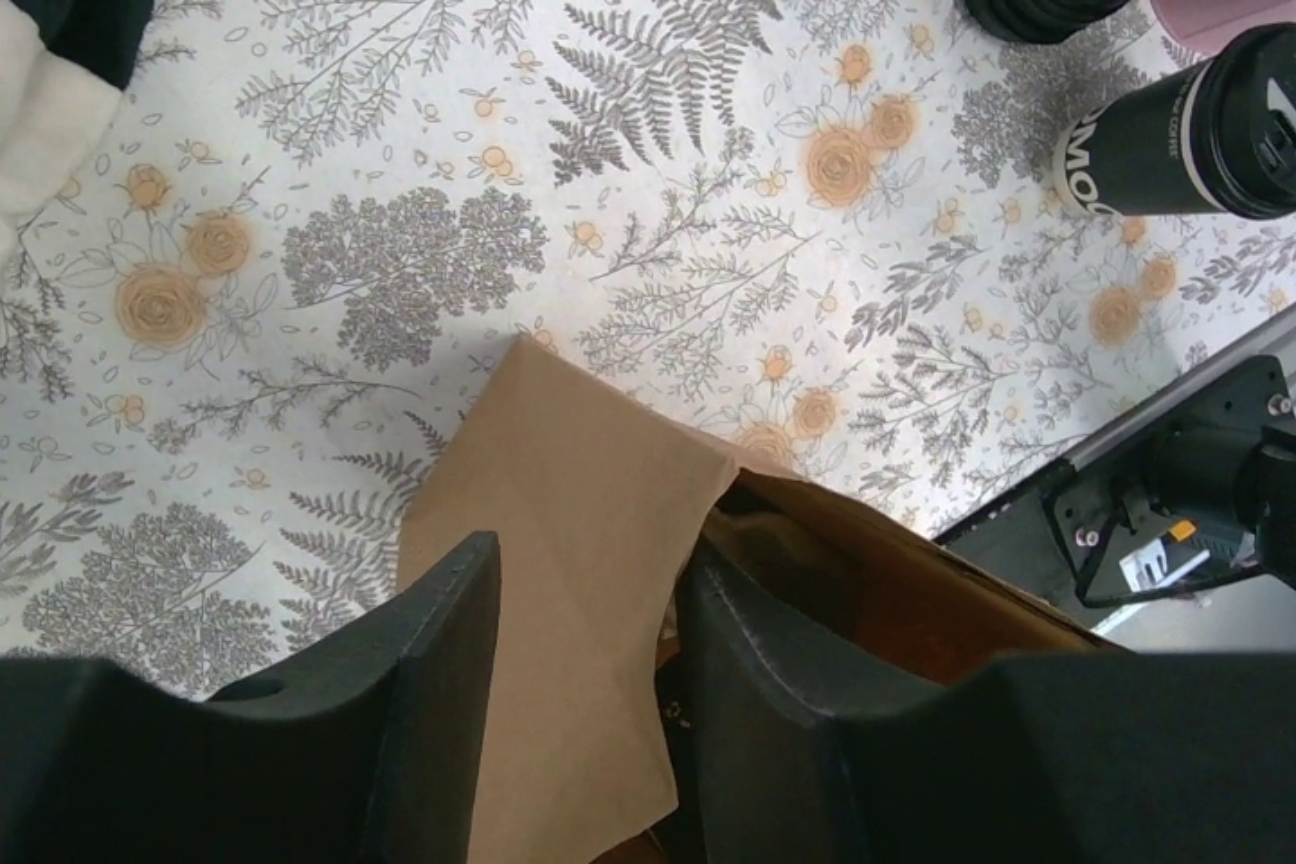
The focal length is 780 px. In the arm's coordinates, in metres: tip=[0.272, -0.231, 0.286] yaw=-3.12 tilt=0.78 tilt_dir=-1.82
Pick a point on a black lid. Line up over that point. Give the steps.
Black lid: at (1286, 76)
Spot straight below the gripper: (472, 414)
Gap right in the picture ≈ 0.370 m
Gap up in the picture ≈ 0.161 m
Picture right, in the arm's axes = (cos(yaw), sin(yaw)) = (cos(-3.12), sin(-3.12)) = (-1.000, -0.022)
Picture up, in the arm's axes = (-sin(yaw), cos(yaw)) = (0.022, -1.000)
Move = gap right × picture right + gap up × picture up = 0.370 × (-1.000, -0.022) + 0.161 × (0.022, -1.000) = (-0.366, -0.169) m
Goal = tip + move = (0.272, -0.231) + (-0.366, -0.169) = (-0.094, -0.400) m
Length of the move = √((-0.366)² + (-0.169)²) = 0.403 m
Lined up to begin with (within 0.02 m)? 0.403 ≥ 0.02, so no
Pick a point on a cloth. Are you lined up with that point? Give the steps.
Cloth: at (708, 188)
Spot straight below the gripper: (472, 414)
Gap right in the picture ≈ 0.132 m
Gap up in the picture ≈ 0.121 m
Picture right, in the arm's axes = (cos(yaw), sin(yaw)) = (cos(-3.12), sin(-3.12)) = (-1.000, -0.022)
Picture up, in the arm's axes = (-sin(yaw), cos(yaw)) = (0.022, -1.000)
Move = gap right × picture right + gap up × picture up = 0.132 × (-1.000, -0.022) + 0.121 × (0.022, -1.000) = (-0.129, -0.124) m
Goal = tip + move = (0.272, -0.231) + (-0.129, -0.124) = (0.143, -0.355) m
Length of the move = √((-0.129)² + (-0.124)²) = 0.179 m
Lined up (within 0.02 m)? 0.179 ≥ 0.02, so no
